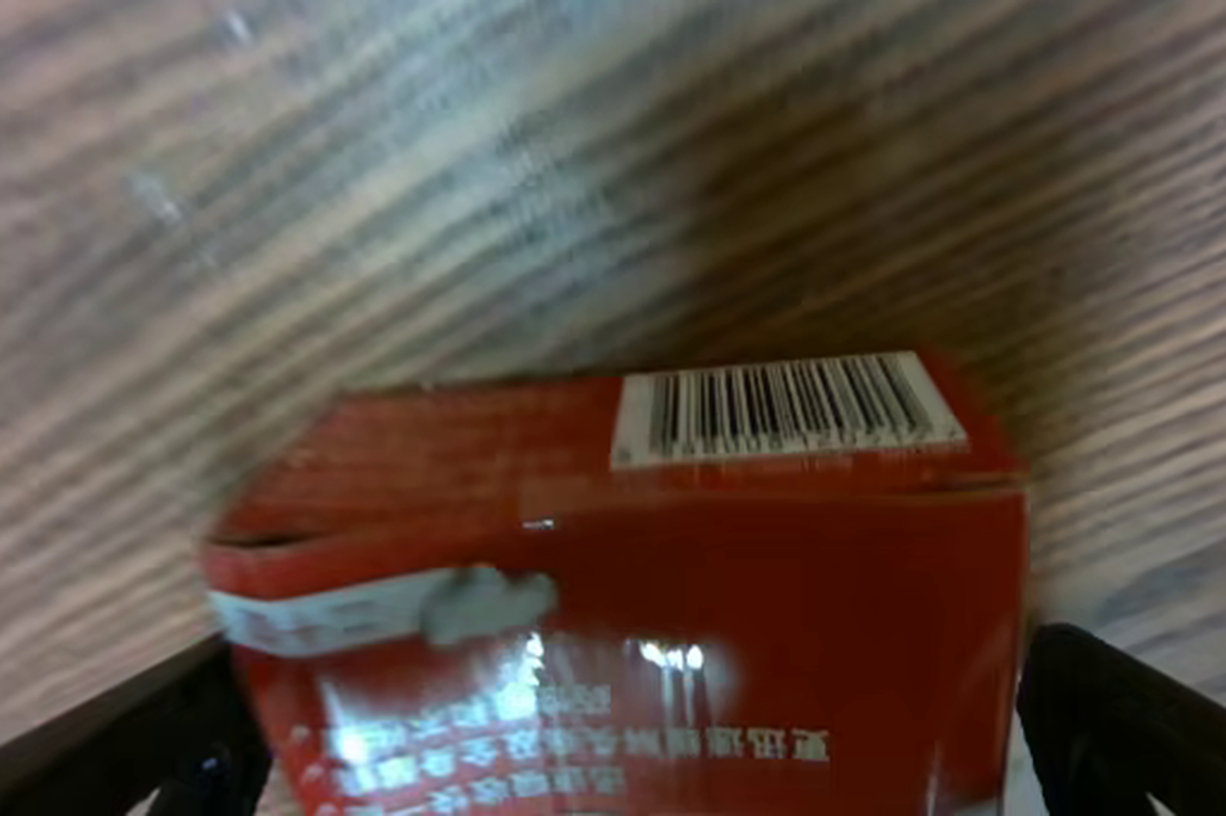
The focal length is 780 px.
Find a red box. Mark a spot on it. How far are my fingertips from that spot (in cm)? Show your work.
Where the fingertips would meet: at (640, 667), depth: about 9.5 cm
Red box: at (597, 592), depth: about 6.6 cm
Forward = object depth - fingertip depth = 6.6 - 9.5 = -2.9 cm
Right of the fingertips: about -0.4 cm
Down from the fingertips: about -1.7 cm
Straight-line distance = sqrt(forward^2 + right^2 + down^2) = sqrt((-2.9)^2 + (-0.4)^2 + (-1.7)^2) = 3.4 cm
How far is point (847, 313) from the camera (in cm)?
8.7
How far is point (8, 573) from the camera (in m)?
0.107
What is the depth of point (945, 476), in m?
0.063
